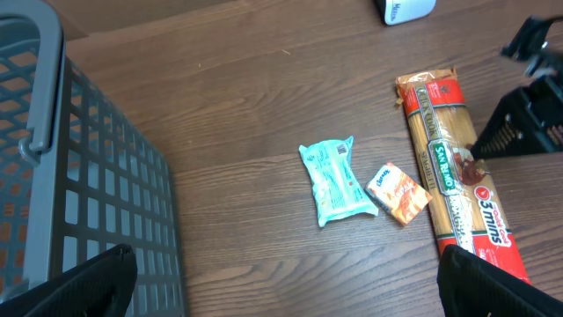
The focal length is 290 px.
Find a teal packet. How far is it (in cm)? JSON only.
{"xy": [343, 202], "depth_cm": 39.1}
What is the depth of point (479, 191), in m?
0.362
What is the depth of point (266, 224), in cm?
42.5
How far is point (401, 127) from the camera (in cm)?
44.6
